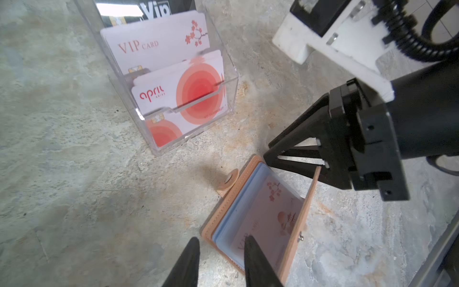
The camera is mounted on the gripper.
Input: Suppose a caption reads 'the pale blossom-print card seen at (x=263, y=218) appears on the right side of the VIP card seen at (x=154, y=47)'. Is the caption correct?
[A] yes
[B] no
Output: [A] yes
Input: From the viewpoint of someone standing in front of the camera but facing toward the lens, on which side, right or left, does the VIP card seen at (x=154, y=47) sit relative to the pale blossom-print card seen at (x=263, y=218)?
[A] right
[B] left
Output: [A] right
